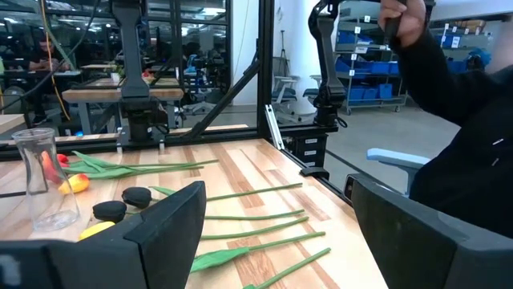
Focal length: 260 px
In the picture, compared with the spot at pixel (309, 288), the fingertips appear higher.
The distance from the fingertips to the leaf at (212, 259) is 0.28 metres.
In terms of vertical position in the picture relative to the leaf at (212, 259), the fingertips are further up.
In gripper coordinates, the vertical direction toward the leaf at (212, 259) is down.
